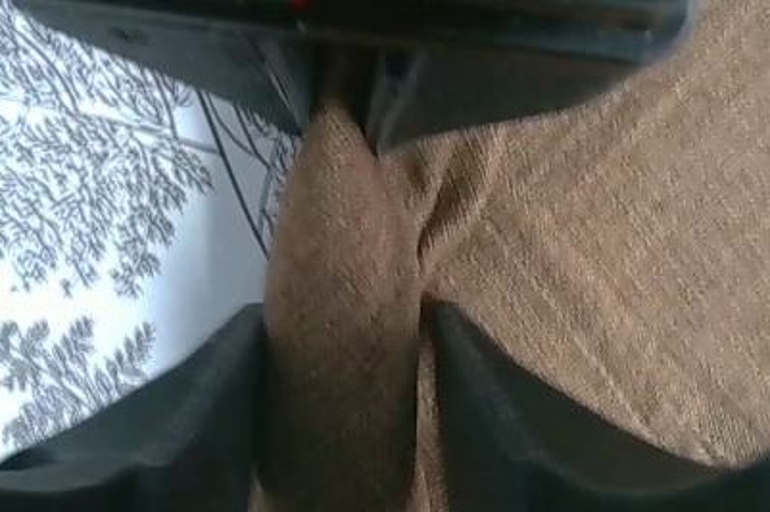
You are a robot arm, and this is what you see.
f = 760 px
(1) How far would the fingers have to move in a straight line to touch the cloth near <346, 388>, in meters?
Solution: 0.021 m
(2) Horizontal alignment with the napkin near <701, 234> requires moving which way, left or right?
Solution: right
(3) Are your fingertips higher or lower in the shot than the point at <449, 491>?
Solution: higher
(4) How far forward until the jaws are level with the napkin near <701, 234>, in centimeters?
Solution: 2.3 cm
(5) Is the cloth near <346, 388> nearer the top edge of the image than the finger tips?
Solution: no
